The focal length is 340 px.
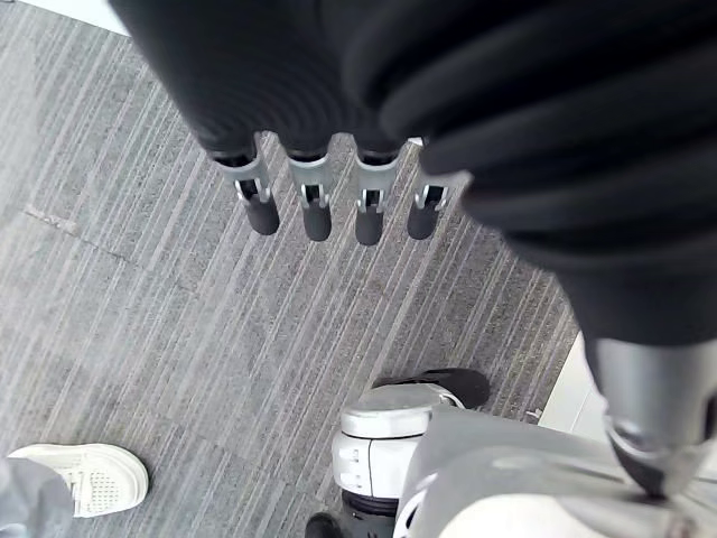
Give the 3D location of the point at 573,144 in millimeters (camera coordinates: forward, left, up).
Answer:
(61, -36, 24)

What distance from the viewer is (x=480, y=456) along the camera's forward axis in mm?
184

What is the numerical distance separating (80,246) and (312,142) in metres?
0.777

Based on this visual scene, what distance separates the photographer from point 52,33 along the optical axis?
679mm

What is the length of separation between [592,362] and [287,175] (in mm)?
593

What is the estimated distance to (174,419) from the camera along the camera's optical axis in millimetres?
621

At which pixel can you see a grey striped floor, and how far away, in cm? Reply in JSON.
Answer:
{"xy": [133, 303], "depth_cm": 63.6}

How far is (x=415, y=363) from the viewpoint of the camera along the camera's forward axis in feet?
1.878

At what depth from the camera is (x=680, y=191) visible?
0.199ft

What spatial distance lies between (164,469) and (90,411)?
18.3cm

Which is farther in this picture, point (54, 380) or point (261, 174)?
point (54, 380)

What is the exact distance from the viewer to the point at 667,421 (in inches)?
3.67

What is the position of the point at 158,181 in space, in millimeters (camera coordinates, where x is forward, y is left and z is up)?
(639, 399, 183)

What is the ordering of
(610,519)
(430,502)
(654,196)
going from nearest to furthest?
1. (654,196)
2. (610,519)
3. (430,502)

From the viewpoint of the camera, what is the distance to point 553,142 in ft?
0.202

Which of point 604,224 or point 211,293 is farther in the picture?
point 211,293

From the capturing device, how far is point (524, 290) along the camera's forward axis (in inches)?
21.89

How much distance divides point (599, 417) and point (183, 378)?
2.163ft
